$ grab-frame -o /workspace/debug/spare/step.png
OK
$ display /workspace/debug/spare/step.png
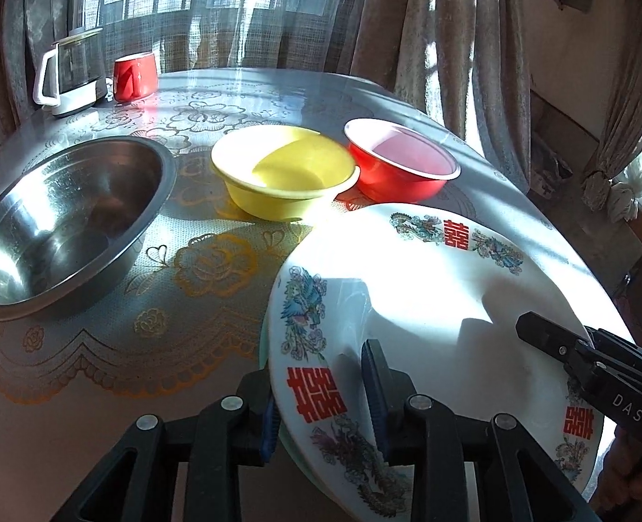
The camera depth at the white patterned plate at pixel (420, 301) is 165 millimetres.
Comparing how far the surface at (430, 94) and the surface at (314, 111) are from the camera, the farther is the surface at (430, 94).
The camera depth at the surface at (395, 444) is 62 millimetres.
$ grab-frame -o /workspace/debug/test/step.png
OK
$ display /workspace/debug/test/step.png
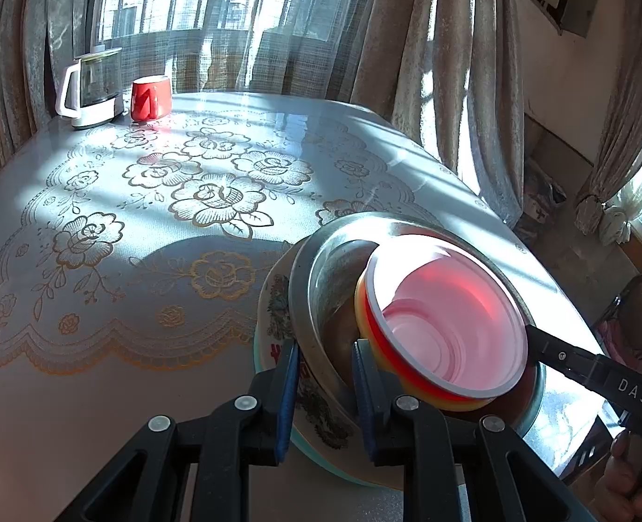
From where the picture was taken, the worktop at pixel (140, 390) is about 145 millimetres away.
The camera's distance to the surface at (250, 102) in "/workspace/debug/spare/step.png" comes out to 405 millimetres.
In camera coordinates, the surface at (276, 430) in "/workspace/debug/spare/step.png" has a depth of 74 millimetres.
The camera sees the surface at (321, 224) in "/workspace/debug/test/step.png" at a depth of 310 millimetres.
